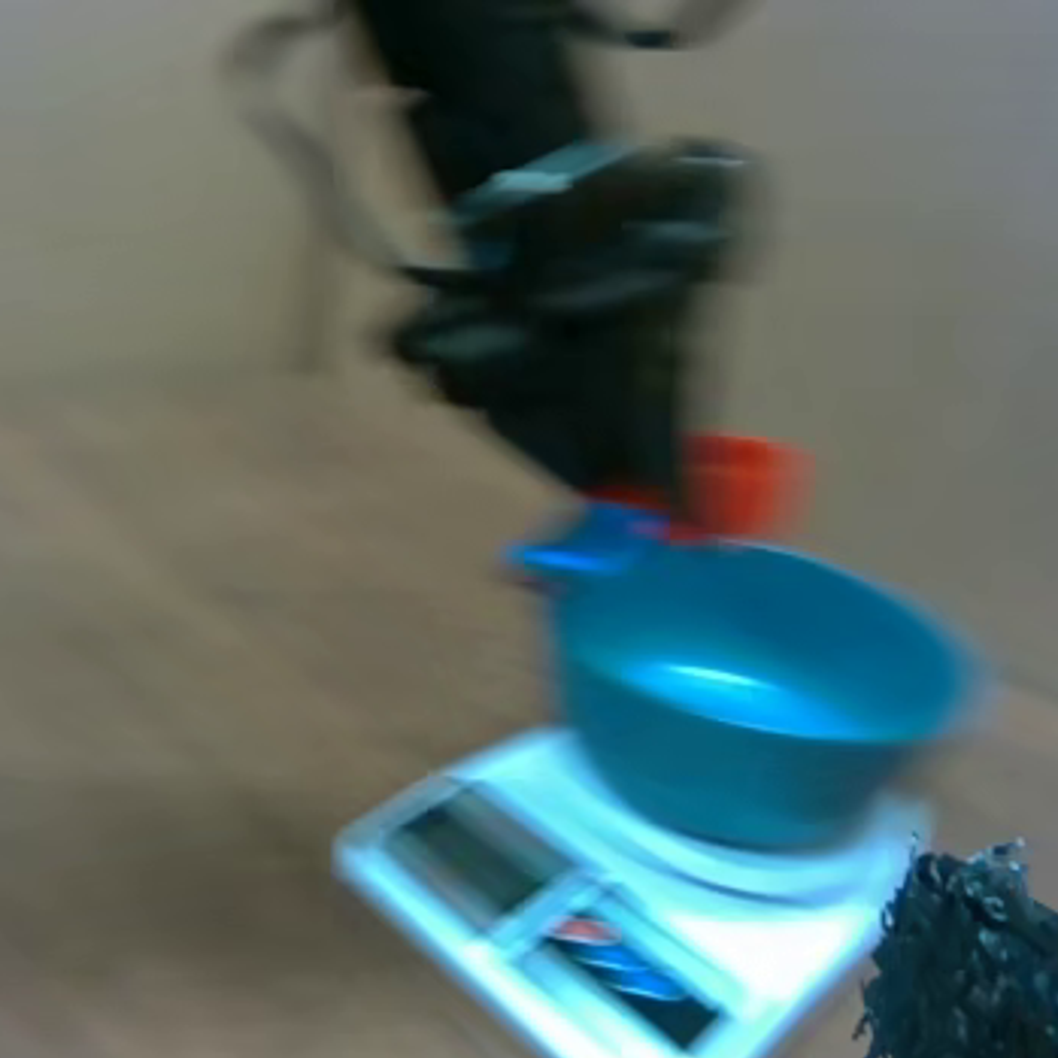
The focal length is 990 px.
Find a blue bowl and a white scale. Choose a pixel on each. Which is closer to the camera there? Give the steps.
Blue bowl: at (762, 680), depth ≈ 45.6 cm
White scale: at (653, 944), depth ≈ 33.7 cm
Compare the depths: 33.7 < 45.6
Closer: white scale
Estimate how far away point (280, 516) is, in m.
0.730
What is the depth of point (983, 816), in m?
0.461
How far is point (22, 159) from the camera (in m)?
0.875
